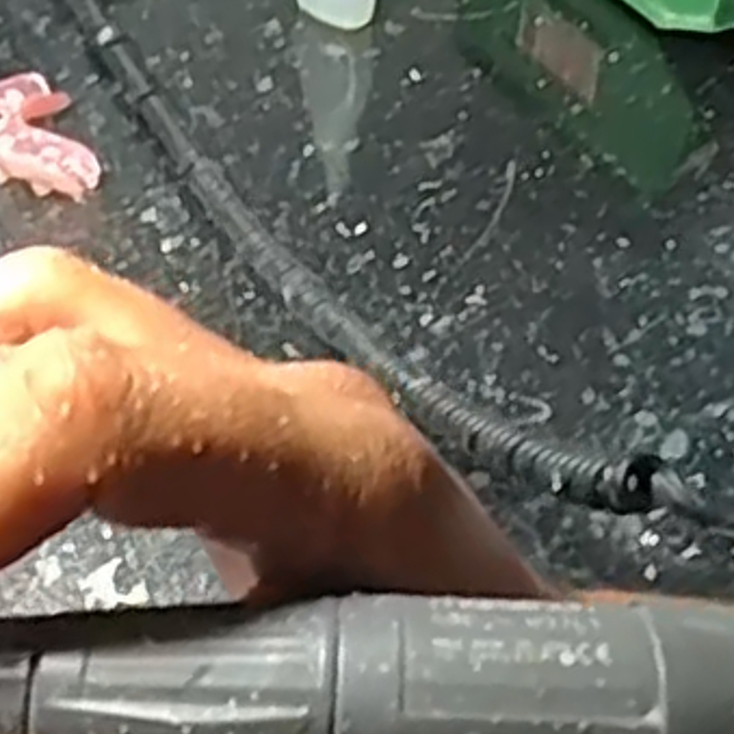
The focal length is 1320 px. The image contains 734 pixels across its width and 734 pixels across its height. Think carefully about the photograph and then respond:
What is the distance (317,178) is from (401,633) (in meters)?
0.287

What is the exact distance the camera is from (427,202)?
428mm

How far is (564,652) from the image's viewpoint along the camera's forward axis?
0.529 ft

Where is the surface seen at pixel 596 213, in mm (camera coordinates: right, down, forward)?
(75, -50, 425)

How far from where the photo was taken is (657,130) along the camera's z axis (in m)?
0.456

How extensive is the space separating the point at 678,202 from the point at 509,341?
0.293ft

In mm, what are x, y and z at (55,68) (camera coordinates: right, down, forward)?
(-111, -107, 474)

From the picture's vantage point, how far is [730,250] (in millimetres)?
415

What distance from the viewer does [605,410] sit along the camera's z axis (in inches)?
14.43

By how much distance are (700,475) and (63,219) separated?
8.28 inches

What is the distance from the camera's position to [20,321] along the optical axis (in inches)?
7.77

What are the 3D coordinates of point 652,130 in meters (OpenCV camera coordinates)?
(0.100, -0.083, 0.456)

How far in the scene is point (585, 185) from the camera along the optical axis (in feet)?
1.426

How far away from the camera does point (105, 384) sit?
0.498ft

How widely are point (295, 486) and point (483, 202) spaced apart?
0.277 meters

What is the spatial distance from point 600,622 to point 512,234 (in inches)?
10.38

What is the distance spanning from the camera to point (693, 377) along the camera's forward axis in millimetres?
377
